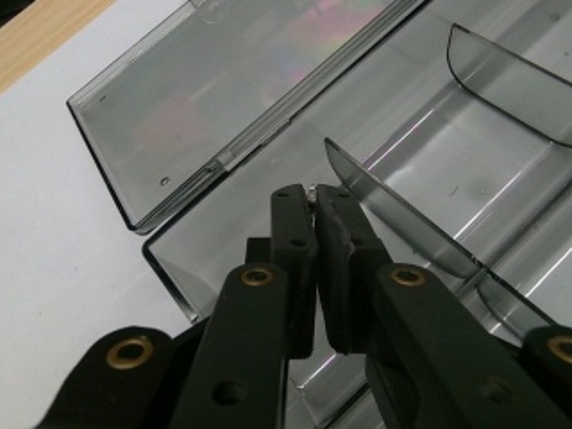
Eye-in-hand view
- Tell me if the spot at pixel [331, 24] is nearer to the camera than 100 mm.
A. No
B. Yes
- A
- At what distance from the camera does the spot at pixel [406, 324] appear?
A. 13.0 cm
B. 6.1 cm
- B
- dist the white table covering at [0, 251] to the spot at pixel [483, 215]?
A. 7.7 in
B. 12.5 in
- A
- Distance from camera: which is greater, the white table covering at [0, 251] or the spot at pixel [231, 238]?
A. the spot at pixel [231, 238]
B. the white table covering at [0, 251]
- B
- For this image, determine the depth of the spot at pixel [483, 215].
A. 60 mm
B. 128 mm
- B
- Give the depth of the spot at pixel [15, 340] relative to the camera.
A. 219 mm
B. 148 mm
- B
